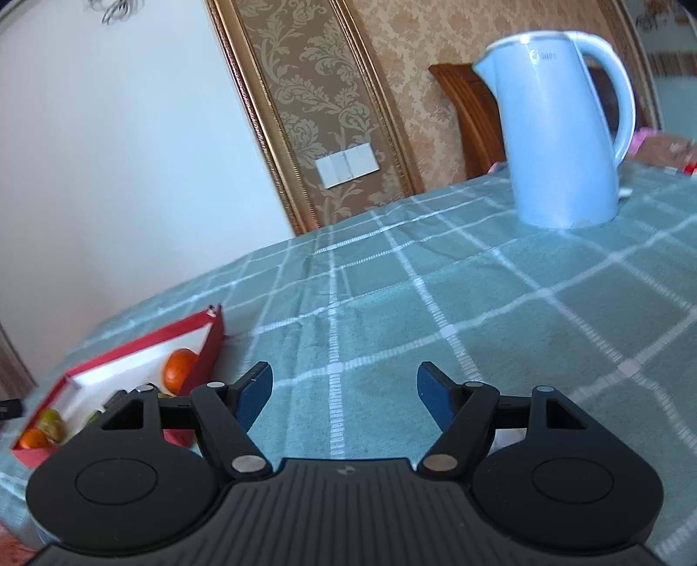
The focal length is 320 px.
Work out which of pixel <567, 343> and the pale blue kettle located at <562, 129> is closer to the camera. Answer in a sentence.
In the depth comparison of pixel <567, 343> and the pale blue kettle located at <562, 129>, the closer one is pixel <567, 343>.
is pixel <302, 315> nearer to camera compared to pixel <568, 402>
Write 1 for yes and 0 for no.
0
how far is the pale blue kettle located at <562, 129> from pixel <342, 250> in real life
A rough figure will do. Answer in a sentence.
The real-world distance between pixel <342, 250> and the pale blue kettle located at <562, 129> is approximately 14 inches.
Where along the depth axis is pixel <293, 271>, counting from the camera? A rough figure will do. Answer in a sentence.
The distance from the camera to pixel <293, 271> is 20 inches.
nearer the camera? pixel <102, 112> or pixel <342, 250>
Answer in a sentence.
Measured from the camera, the closer of pixel <102, 112> and pixel <342, 250> is pixel <342, 250>.
